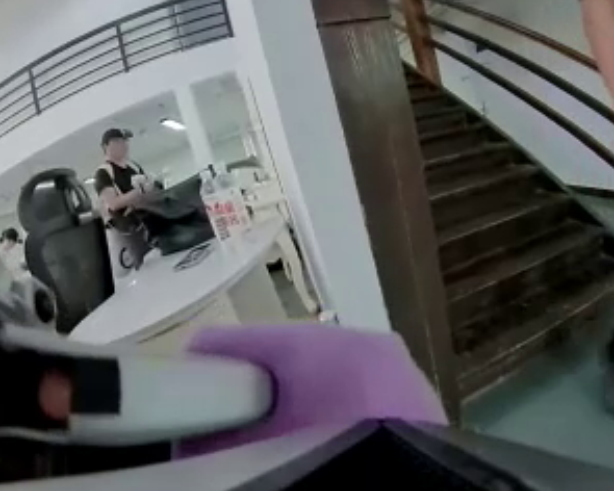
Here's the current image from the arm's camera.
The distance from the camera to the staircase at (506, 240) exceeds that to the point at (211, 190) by 42.2 centimetres.
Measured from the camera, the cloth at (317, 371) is 12.7 centimetres away.
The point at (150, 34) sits 350.6 centimetres from the camera.
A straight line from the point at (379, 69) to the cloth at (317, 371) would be 52.7 centimetres long.
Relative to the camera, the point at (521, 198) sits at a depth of 136.4 centimetres.
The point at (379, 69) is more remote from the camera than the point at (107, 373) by 40.3 centimetres.
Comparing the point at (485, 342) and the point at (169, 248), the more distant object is the point at (169, 248).
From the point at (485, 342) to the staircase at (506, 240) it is 52.9 centimetres.
